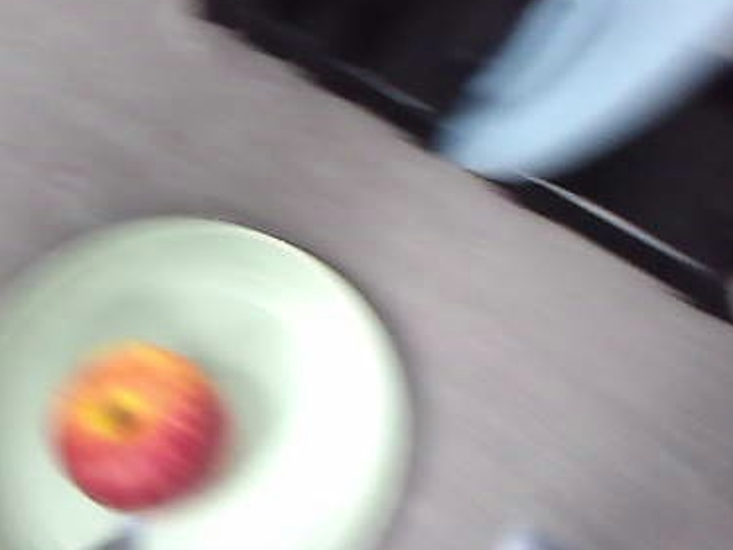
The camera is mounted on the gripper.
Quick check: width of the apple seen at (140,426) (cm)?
Roughly 6.6 cm

